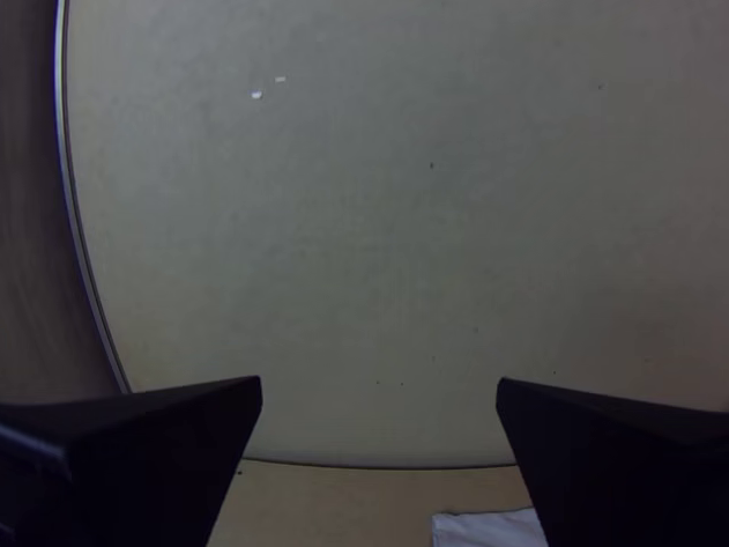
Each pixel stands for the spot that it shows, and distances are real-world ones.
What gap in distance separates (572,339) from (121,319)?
1.985 ft

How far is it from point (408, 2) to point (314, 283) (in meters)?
0.327

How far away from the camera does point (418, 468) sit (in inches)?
20.29

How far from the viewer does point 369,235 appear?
427mm

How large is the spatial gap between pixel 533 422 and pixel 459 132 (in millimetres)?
355

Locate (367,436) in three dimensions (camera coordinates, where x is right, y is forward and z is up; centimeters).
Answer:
(0.4, 50.7, -21.9)

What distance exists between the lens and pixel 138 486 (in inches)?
1.96

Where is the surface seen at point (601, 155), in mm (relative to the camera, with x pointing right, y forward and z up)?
(258, 369, 132)

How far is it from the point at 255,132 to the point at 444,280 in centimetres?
26.2

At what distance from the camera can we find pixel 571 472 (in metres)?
0.065

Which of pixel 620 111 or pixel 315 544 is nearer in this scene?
pixel 620 111

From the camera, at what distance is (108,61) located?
0.385 meters

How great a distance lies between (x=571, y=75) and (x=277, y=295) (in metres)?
0.414

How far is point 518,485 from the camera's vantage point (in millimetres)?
454

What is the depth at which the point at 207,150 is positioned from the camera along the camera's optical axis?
0.414 metres

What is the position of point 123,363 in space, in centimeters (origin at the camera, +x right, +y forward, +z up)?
(-36.9, 51.8, -13.4)

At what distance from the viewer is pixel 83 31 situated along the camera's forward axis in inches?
14.61

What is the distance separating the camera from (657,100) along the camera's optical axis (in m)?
0.337

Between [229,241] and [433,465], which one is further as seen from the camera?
[433,465]

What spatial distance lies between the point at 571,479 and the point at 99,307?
1.999 ft

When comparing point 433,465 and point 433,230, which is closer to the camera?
point 433,230
